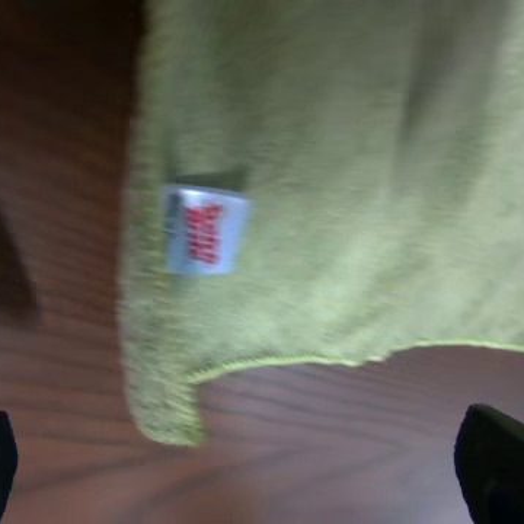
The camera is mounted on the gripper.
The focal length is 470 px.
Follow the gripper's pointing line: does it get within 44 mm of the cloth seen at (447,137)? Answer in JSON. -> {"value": false}
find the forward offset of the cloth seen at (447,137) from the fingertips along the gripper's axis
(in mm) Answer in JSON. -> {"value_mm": 81}
